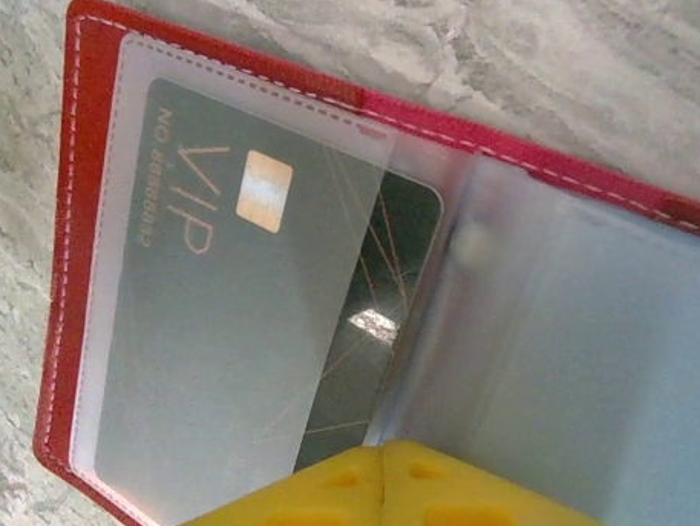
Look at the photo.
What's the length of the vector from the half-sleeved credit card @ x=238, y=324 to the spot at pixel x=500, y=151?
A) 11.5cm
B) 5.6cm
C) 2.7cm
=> B)
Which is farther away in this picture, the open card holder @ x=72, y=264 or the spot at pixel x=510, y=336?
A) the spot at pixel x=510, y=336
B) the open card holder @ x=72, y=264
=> B)
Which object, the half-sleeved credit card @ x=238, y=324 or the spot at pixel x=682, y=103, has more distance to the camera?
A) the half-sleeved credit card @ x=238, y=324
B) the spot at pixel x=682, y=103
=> A)
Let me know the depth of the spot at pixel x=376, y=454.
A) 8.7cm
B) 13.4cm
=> A)
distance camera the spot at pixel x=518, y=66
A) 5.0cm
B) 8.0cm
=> B)
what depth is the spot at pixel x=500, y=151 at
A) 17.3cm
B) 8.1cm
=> B)
